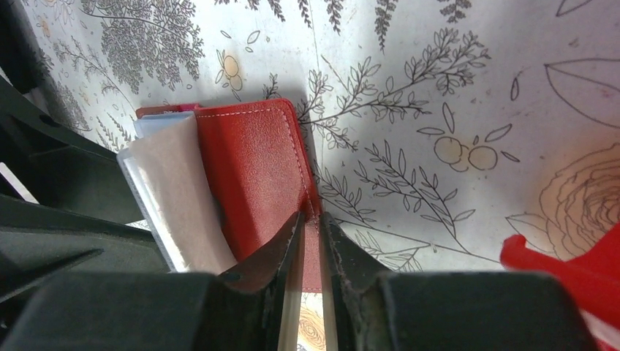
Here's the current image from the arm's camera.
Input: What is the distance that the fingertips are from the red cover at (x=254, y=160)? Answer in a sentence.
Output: The gap from the gripper tips to the red cover at (x=254, y=160) is around 38 mm.
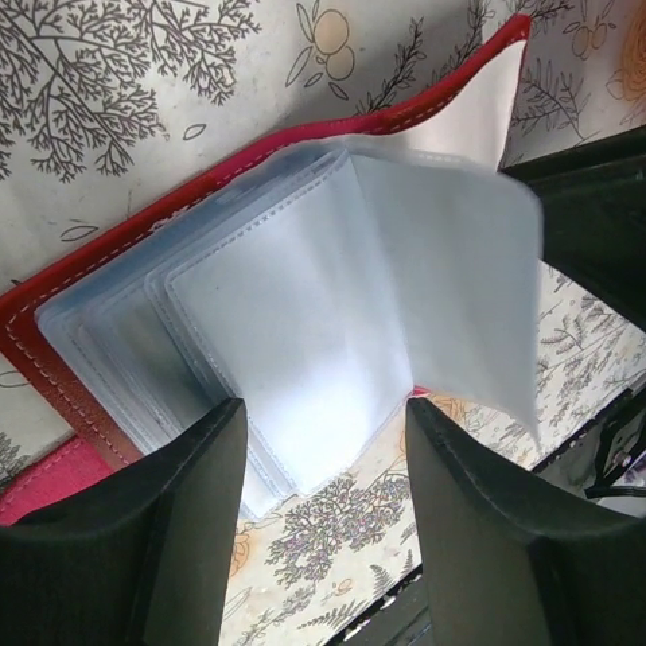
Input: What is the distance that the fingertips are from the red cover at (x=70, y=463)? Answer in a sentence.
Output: The gap from the gripper tips to the red cover at (x=70, y=463) is around 66 mm.
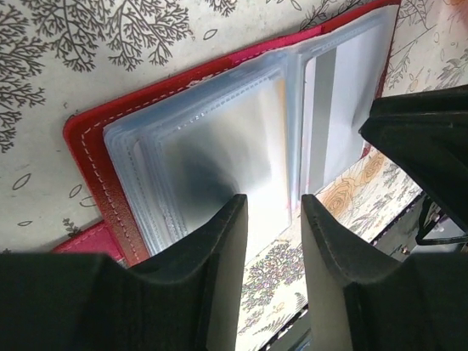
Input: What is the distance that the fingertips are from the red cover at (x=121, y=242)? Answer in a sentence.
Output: The gap from the gripper tips to the red cover at (x=121, y=242) is around 59 mm.
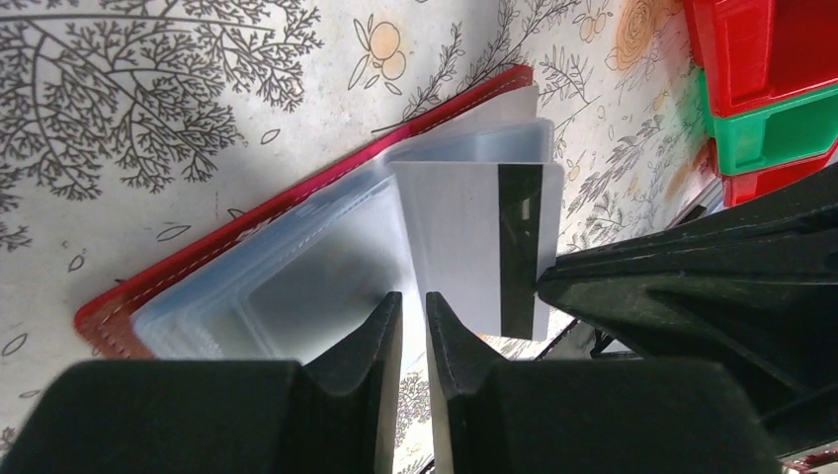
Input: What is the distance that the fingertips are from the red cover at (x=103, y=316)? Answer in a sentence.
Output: The gap from the gripper tips to the red cover at (x=103, y=316) is around 88 mm.
